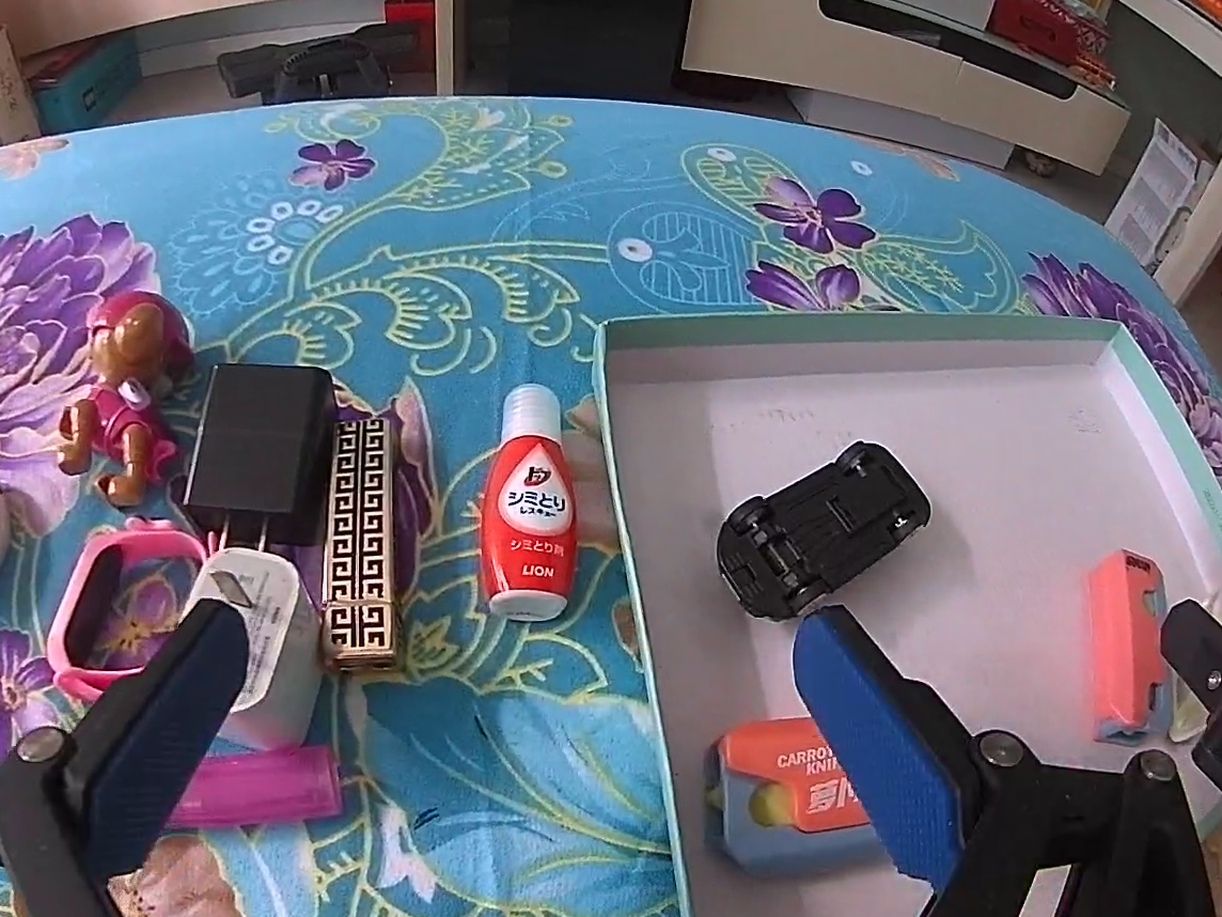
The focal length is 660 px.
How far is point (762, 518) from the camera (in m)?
0.174
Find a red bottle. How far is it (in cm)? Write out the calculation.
Location: (530, 492)
Opposite edges: (482, 502), (574, 502)
Apparent span = 574 - 482 = 92 px
Physical span: about 2.7 cm
Distance = focal length * physical span / apparent span = 660 * 2.7 / 92 = 19.4 cm
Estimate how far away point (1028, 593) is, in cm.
17.7
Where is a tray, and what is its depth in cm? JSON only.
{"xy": [1046, 444], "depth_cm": 21.8}
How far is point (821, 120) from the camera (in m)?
1.269
